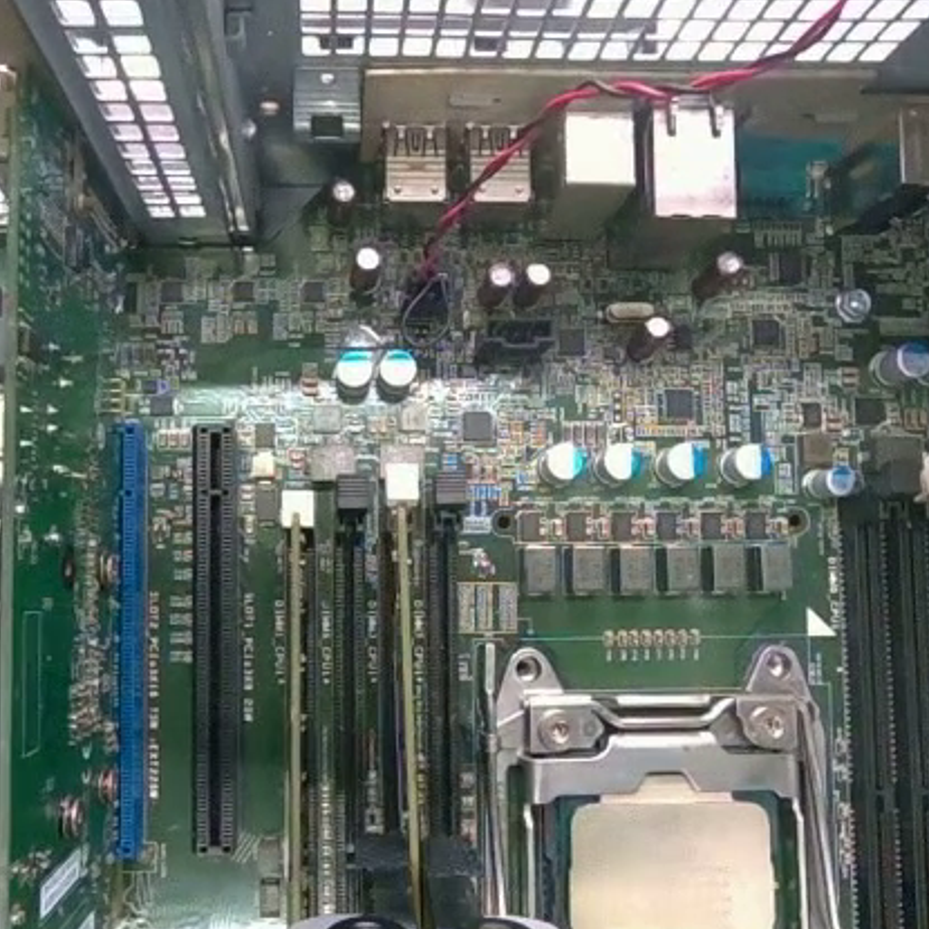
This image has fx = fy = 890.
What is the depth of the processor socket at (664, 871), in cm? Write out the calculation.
Actual span ≈ 4.4 cm
Edges: (569, 871), (773, 873)
Apparent span = √((773 - 569)² + (873 - 871)²) = 204 px
Depth = focal length · actual span / apparent span = 890 · 4.4 / 204 = 19.2 cm
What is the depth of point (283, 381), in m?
0.198
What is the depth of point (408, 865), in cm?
14.6
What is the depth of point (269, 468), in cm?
19.6
